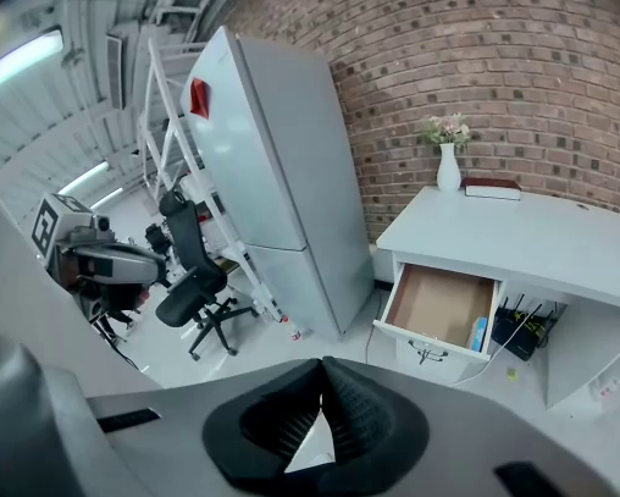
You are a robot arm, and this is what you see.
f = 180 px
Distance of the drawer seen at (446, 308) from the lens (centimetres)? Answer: That's 52.3 cm.
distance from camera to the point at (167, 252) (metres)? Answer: It's about 3.945 m away.
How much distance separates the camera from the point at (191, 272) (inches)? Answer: I'd estimate 45.8 in.
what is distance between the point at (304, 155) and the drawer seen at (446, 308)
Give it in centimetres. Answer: 79.6 cm or so.
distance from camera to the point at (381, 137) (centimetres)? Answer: Estimated at 92.7 cm.
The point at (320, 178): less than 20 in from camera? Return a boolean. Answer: False
